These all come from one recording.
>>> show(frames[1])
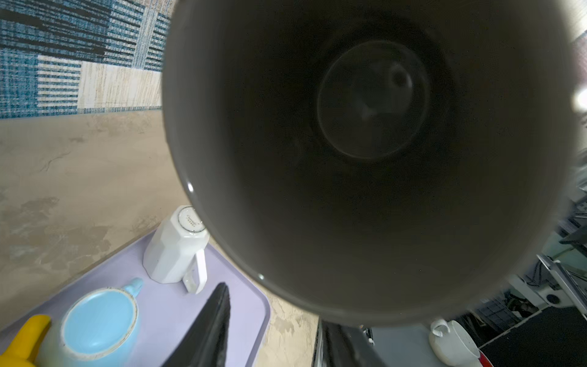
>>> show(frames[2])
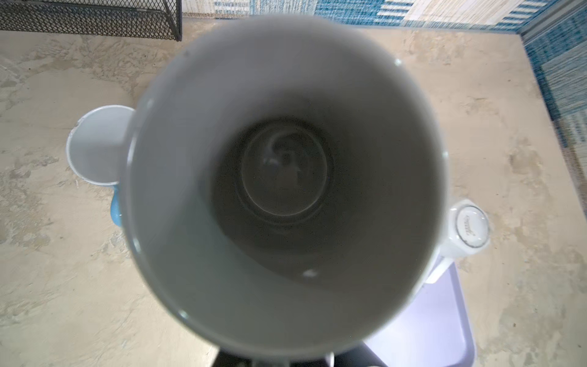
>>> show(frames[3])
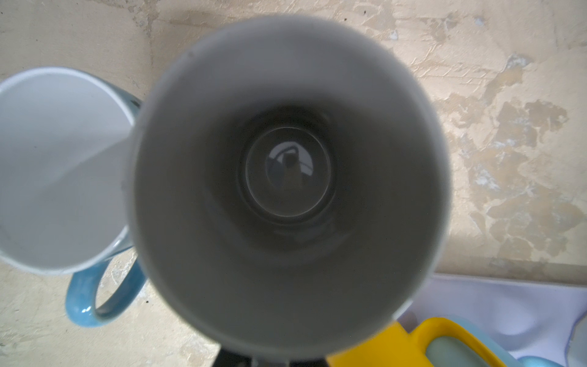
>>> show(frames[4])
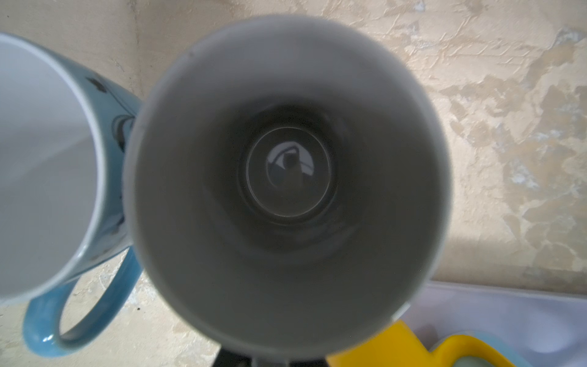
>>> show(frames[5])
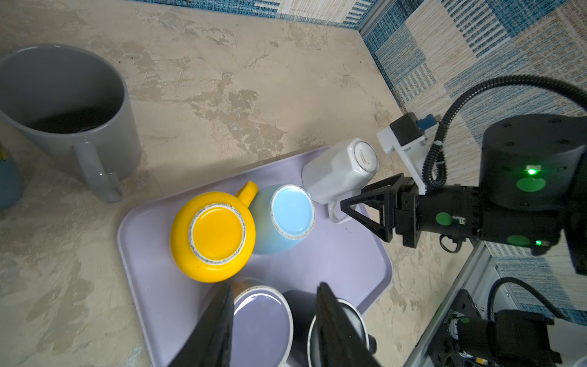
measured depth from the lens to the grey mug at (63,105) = 211 millimetres
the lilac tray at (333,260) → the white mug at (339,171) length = 152 millimetres
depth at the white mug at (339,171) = 295 millimetres
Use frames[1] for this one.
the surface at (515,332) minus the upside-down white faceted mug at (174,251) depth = 1389 millimetres
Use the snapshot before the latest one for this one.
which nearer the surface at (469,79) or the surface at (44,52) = the surface at (44,52)
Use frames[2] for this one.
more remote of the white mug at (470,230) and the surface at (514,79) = the surface at (514,79)
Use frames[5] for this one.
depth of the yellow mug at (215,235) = 188 millimetres
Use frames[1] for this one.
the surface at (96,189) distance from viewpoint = 381 millimetres
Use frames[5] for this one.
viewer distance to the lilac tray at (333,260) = 352 millimetres
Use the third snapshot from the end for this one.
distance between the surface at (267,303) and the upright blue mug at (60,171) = 144 millimetres
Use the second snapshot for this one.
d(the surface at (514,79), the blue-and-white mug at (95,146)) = 797 millimetres
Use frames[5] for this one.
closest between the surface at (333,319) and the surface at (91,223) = the surface at (333,319)
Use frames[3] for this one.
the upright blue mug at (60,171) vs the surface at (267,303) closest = the surface at (267,303)
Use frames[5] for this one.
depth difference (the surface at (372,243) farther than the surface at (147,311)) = 178 millimetres
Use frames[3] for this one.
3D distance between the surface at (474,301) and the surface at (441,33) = 224 millimetres
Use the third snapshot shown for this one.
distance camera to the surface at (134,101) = 93 millimetres
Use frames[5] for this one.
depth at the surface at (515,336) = 326 millimetres
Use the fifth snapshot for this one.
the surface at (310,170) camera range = 355 millimetres
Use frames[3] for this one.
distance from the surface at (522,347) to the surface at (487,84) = 218 millimetres
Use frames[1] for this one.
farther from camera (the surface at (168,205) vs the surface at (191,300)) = the surface at (168,205)
